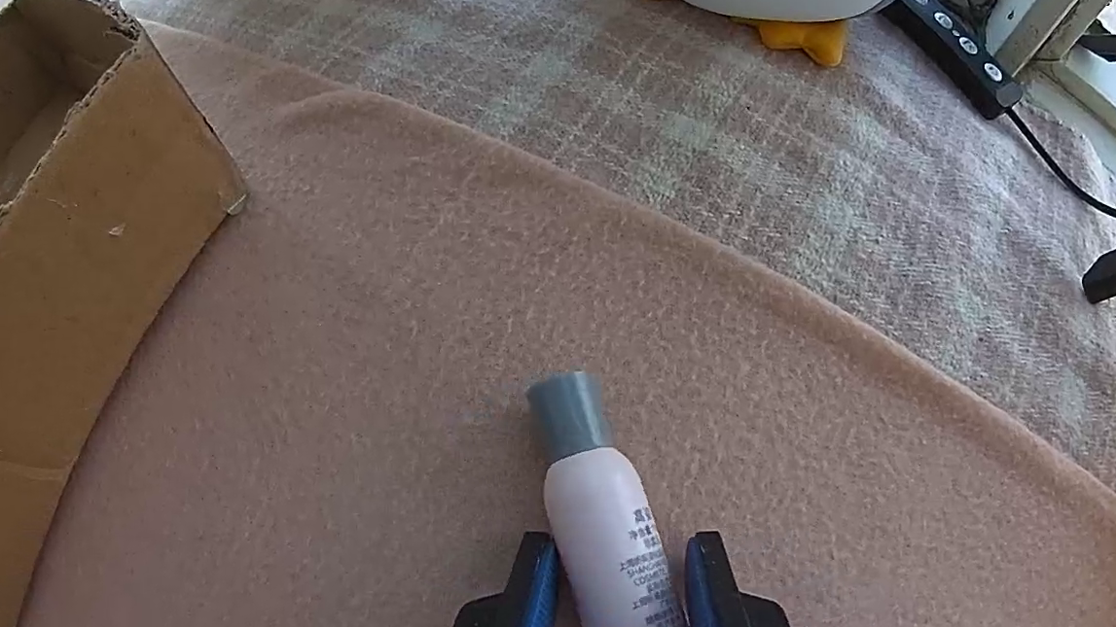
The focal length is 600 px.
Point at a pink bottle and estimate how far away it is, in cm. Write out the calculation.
Location: (597, 507)
Endpoints: (563, 561), (657, 530)
Size in the image = sqrt((657 - 563)^2 + (561 - 530)^2) = 99 px
Actual size ≈ 1.9 cm
Distance = focal length * actual size / size in the image = 600 * 1.9 / 99 = 11.5 cm
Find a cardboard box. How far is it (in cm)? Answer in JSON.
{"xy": [127, 160], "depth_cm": 9.3}
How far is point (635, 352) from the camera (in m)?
0.14
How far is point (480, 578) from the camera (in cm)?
12.5
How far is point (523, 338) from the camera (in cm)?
13.9
